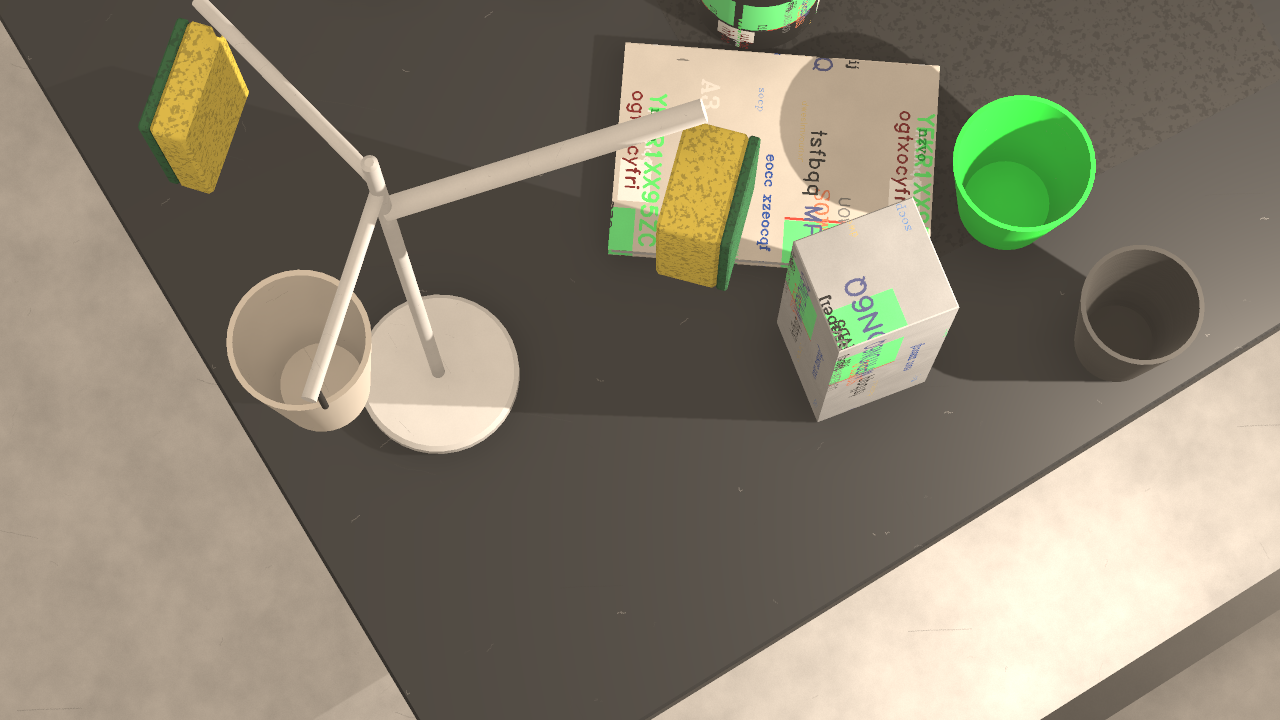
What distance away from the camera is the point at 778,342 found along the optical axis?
5.873ft

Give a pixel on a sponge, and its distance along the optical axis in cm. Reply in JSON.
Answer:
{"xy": [194, 106], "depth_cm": 139.4}

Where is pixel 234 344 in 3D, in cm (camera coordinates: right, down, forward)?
(-20.8, -0.8, 139.9)

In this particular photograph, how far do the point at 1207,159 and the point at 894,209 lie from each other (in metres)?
0.319

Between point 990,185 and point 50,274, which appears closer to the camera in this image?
point 990,185

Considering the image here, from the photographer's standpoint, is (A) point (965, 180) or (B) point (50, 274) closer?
(A) point (965, 180)

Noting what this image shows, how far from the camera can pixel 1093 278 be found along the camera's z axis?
1.707m

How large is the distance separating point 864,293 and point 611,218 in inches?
10.25

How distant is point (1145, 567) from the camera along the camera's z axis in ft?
7.844

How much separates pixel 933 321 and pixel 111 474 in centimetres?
103.9

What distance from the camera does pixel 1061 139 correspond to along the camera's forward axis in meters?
1.754

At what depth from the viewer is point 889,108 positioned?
5.947ft

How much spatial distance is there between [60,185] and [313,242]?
73.7 cm

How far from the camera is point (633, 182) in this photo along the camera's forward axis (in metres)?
1.801

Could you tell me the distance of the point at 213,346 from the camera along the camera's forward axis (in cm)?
179.0

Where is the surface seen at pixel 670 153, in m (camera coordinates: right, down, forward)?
(0.020, -0.137, 1.806)

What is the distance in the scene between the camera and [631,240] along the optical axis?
5.881ft
